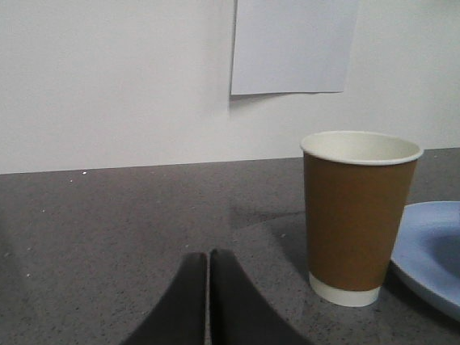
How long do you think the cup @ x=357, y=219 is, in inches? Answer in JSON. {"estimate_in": 5.6}
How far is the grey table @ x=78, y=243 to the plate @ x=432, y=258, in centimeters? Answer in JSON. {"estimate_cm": 33.9}
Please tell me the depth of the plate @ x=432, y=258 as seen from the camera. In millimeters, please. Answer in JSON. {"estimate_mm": 365}
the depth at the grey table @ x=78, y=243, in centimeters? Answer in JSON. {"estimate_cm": 40.4}
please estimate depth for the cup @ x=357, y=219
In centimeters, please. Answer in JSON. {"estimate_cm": 28.9}
